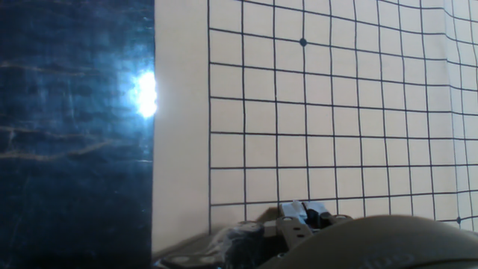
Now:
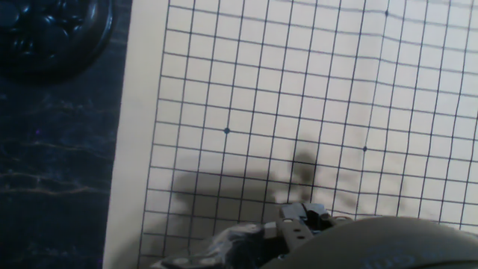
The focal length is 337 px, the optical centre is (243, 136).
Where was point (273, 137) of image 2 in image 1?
[356, 49]
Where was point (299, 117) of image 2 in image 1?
[377, 25]
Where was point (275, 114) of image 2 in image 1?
[353, 21]
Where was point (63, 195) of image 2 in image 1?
[67, 158]
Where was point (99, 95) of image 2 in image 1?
out of view
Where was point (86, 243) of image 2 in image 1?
[117, 241]
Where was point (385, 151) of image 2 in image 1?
[459, 64]
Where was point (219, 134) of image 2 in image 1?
[295, 46]
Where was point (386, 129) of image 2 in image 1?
[455, 40]
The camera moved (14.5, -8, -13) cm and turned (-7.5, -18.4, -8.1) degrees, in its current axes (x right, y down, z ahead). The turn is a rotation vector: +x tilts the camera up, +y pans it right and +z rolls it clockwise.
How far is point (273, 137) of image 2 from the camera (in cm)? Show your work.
Same point in image 1: (356, 49)
Lens distortion: small
With the camera's turn undone = (356, 49) rotated by (7.5, 18.4, 8.1) degrees = (525, 7)
Parallax in x = 525 − 273 = 252 px
Pixels from centre = 525 − 243 = 282 px
Depth = (focal length × move right − pixels from centre × move ahead) ÷ parallax = (337 × 14.5 − 282 × (-13)) ÷ 252 = (4886.5 − (-3666)) ÷ 252 = 8552.5 ÷ 252 = 33.9 cm
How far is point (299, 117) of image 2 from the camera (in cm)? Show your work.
Same point in image 1: (377, 25)
Lens distortion: small
With the camera's turn undone = (377, 25) rotated by (7.5, 18.4, 8.1) degrees = (565, -24)
Parallax in x = 565 − 299 = 266 px
Pixels from centre = 565 − 243 = 322 px
Depth = (focal length × move right − pixels from centre × move ahead) ÷ parallax = (337 × 14.5 − 322 × (-13)) ÷ 266 = (4886.5 − (-4186)) ÷ 266 = 9072.5 ÷ 266 = 34.1 cm
